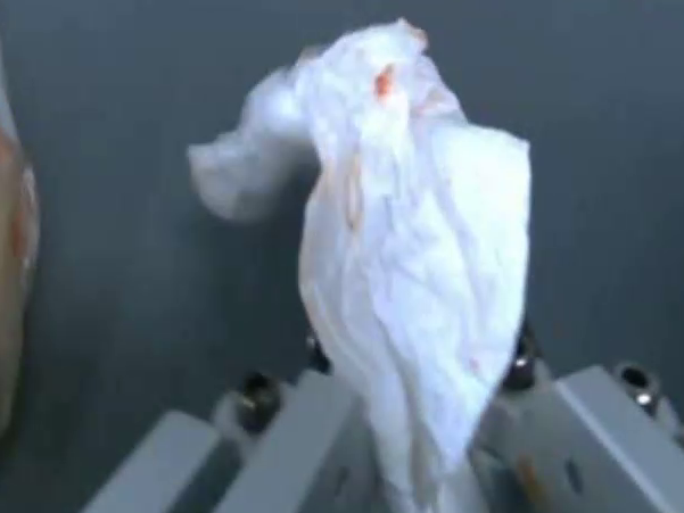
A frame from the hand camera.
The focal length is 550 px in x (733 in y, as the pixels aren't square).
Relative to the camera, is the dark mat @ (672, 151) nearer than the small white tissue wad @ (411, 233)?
No

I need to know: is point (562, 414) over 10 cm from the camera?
No

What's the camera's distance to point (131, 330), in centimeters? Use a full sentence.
Seen from the camera, point (131, 330) lies at a depth of 12.4 cm.

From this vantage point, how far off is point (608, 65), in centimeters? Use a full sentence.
From the viewpoint of this photo, point (608, 65) is 16.1 cm away.

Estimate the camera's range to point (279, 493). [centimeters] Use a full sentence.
From the viewpoint of this photo, point (279, 493) is 7.1 cm away.

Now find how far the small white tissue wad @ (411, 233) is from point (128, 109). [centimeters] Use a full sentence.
The actual distance between point (128, 109) and the small white tissue wad @ (411, 233) is close to 8.9 cm.

